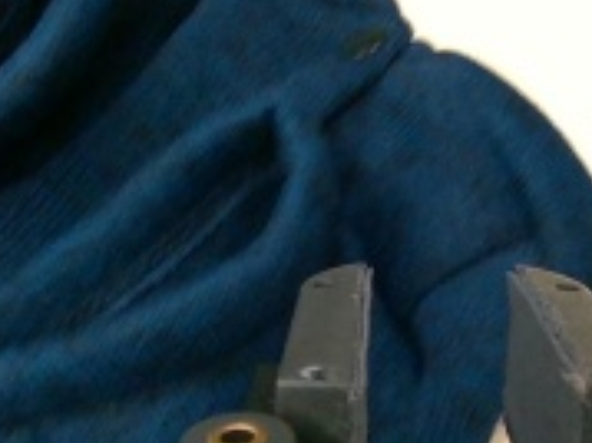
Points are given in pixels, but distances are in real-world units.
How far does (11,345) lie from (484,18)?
0.157 meters

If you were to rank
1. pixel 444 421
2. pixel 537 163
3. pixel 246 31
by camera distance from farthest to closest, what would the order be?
pixel 246 31
pixel 537 163
pixel 444 421

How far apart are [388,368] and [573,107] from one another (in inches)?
3.90

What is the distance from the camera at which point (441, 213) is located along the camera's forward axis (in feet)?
0.490

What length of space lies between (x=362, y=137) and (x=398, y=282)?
0.038m

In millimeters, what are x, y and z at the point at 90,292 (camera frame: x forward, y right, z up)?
(161, -44, -16)

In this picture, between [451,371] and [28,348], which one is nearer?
[451,371]

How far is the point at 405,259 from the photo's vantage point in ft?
0.488

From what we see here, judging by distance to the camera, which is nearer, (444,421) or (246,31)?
(444,421)

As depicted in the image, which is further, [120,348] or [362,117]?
[362,117]

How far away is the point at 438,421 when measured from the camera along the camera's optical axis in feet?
0.422

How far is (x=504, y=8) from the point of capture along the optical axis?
21.6 cm

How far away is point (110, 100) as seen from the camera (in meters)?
0.180

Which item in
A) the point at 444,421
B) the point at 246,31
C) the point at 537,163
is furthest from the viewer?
the point at 246,31

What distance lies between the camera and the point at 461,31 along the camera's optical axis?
0.703 ft

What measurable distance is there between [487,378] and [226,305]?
0.174 feet

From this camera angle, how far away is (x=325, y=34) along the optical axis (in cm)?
18.4

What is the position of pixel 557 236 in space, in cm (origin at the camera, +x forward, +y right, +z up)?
(14.3, 5.4, -0.3)

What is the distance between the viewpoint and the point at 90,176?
175 millimetres

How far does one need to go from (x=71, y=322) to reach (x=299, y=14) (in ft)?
0.309

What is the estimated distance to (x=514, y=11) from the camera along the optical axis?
215 mm

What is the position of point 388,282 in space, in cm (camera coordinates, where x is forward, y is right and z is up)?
(15.0, 2.0, -1.3)
